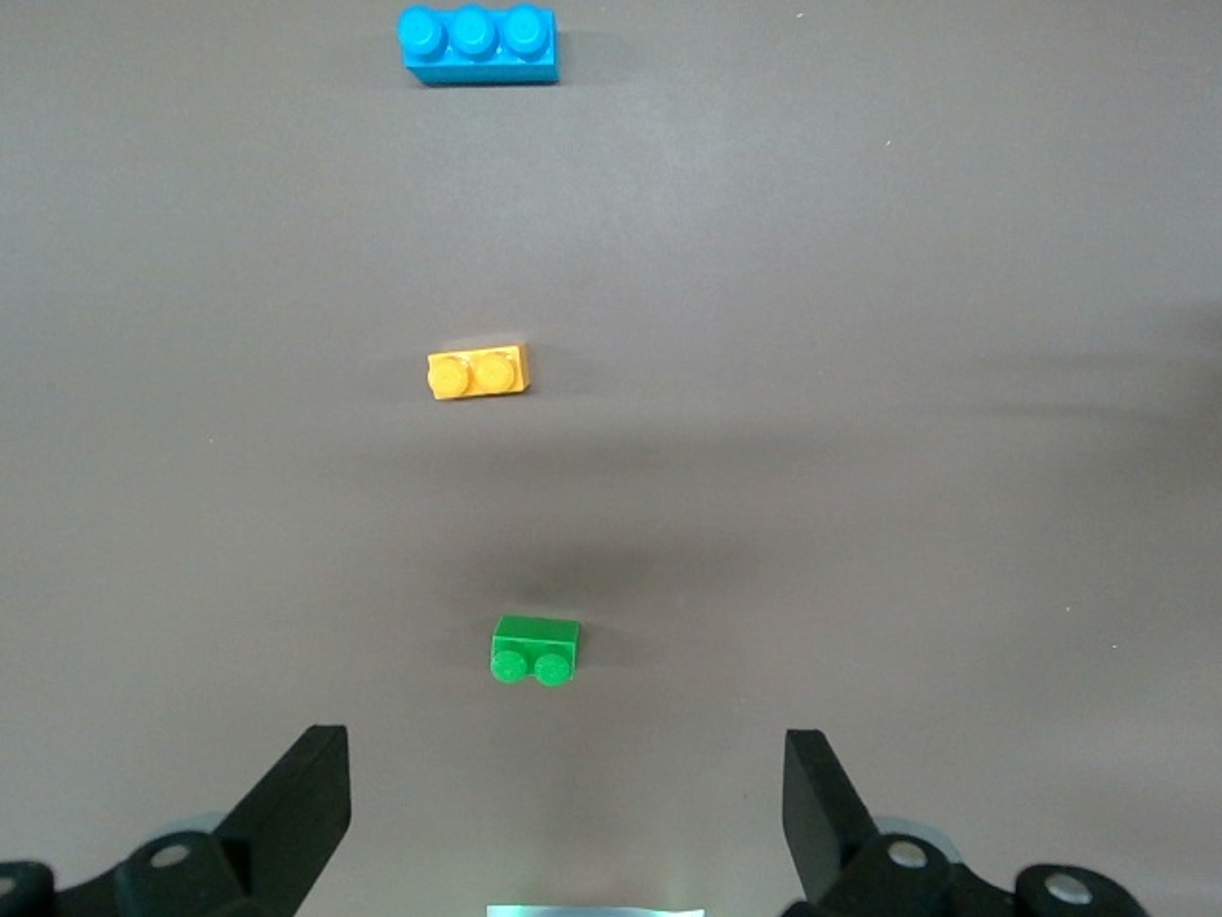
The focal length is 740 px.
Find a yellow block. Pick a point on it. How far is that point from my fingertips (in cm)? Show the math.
Where the fingertips would meet: at (570, 746), depth ≈ 16.4 cm
Yellow block: at (493, 371), depth ≈ 50.8 cm
Forward = object depth - fingertip depth = 50.8 - 16.4 = 34.4 cm
Right of the fingertips ≈ -7.4 cm
Down from the fingertips ≈ -12.8 cm
Distance = √(forward² + right² + down²) = √(34.4² + (-7.4)² + (-12.8)²) = 37.4 cm
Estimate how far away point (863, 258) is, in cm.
51.9
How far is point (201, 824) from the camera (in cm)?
63.2
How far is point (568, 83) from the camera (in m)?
0.492
